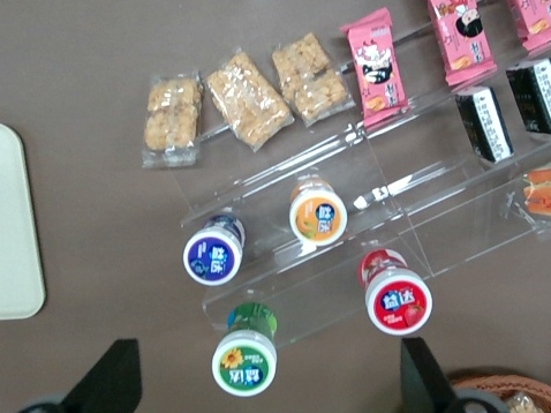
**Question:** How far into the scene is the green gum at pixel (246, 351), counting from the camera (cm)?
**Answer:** 38.5 centimeters

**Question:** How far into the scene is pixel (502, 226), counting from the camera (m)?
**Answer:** 0.580 meters

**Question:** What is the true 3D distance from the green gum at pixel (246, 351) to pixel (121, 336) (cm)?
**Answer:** 32.5 centimeters

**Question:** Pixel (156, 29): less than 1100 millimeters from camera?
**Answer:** yes

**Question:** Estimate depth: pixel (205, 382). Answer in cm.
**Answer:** 65.1 centimeters

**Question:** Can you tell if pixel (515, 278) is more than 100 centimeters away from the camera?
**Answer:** no

